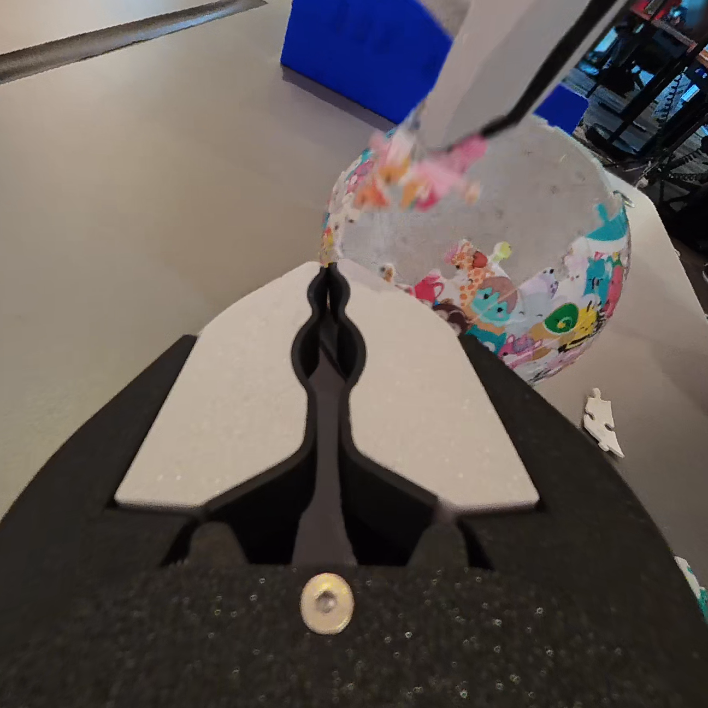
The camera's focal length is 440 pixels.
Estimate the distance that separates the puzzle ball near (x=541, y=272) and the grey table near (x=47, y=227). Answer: roughly 0.213 meters
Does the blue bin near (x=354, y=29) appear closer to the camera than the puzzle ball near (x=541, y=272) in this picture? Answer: no
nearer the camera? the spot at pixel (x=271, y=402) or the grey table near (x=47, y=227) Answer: the spot at pixel (x=271, y=402)
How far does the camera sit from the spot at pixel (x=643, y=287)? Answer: roughly 0.444 meters
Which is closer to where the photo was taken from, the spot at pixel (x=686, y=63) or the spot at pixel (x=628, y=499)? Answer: the spot at pixel (x=628, y=499)
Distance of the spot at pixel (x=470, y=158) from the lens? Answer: roughly 0.124 meters
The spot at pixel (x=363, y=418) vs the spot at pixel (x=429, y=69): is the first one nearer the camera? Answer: yes
